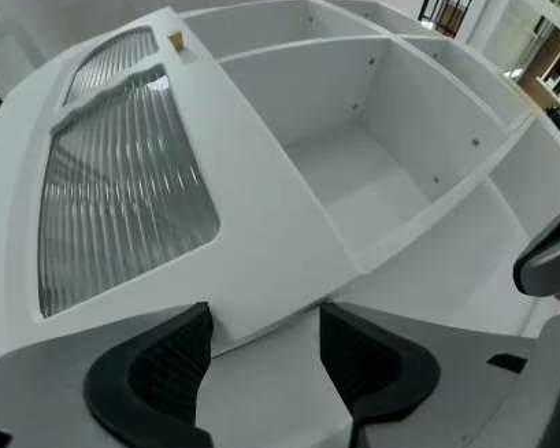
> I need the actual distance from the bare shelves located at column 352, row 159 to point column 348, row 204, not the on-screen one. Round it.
12cm.
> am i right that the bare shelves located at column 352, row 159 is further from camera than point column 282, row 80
Yes.
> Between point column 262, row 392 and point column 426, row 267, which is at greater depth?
Point column 426, row 267.
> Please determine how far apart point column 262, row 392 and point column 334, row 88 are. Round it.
59cm.
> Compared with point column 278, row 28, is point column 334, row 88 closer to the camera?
Yes.
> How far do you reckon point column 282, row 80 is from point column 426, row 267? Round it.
46cm.
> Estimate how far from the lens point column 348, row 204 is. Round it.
43cm.
